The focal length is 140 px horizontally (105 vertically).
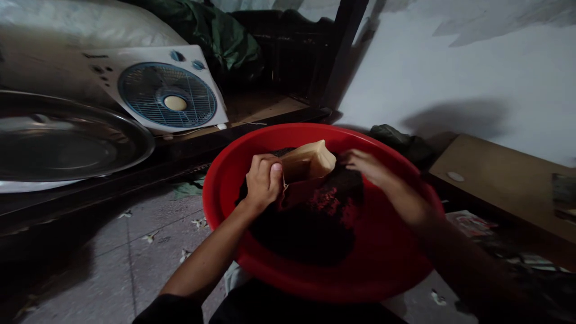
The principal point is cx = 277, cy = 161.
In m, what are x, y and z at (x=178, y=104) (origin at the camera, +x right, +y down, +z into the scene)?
(-0.360, -0.275, 0.517)

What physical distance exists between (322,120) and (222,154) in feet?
2.547

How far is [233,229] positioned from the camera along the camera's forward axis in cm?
25.1

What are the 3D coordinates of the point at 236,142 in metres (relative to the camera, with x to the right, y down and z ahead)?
(-0.139, -0.083, 0.489)

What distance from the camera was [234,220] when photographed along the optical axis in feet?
0.847

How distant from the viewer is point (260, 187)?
245 millimetres

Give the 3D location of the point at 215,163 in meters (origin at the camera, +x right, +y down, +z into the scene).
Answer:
(-0.182, 0.009, 0.419)

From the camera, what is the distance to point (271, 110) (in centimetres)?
85.6

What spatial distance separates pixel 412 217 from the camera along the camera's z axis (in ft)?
0.865

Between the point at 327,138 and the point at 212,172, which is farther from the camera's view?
the point at 327,138

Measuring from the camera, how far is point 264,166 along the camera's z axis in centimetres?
23.2

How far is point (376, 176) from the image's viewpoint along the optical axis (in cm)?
30.8

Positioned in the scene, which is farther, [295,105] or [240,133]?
[295,105]

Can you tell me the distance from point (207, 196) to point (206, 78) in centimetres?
53.7

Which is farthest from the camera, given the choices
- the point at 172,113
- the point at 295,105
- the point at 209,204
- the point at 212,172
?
the point at 295,105

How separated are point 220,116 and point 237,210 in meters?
0.582

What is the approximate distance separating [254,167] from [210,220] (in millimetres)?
198

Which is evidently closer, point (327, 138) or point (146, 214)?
point (327, 138)

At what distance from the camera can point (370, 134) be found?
105.9 cm

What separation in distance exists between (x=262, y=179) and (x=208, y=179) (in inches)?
8.69

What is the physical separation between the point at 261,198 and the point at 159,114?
1.949ft

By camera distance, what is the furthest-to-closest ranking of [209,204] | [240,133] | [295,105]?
[295,105] > [240,133] > [209,204]

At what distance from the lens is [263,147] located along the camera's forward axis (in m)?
0.551
